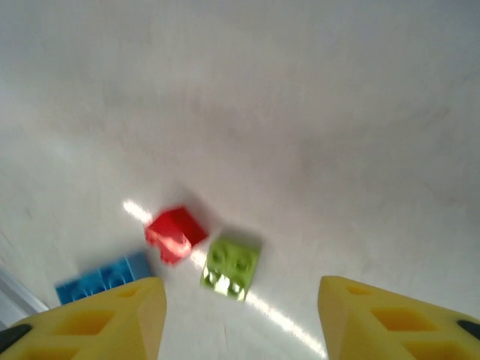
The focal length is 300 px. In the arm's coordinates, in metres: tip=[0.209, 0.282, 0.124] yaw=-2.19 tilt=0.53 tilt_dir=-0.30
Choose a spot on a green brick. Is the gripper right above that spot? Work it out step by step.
Green brick: pixel (231, 266)
Going straight down, the gripper lands at: (269, 239)
Offset right in the image ≈ -0.023 m
Offset up in the image ≈ -0.015 m
Image right, in the arm's axes = (cos(yaw), sin(yaw)) = (cos(-2.19), sin(-2.19)) = (-0.580, -0.814)
Image up, in the arm's axes = (-sin(yaw), cos(yaw)) = (0.814, -0.580)
Move = offset right · image right + offset up · image up = -0.023 · (-0.580, -0.814) + (-0.015) · (0.814, -0.580) = (0.001, 0.027) m
Target = tip + move = (0.209, 0.282) + (0.001, 0.027) = (0.210, 0.309) m
Distance to move = √(0.001² + 0.027²) = 0.027 m
Lined up (within 0.02 m)? 0.027 ≥ 0.02, so no
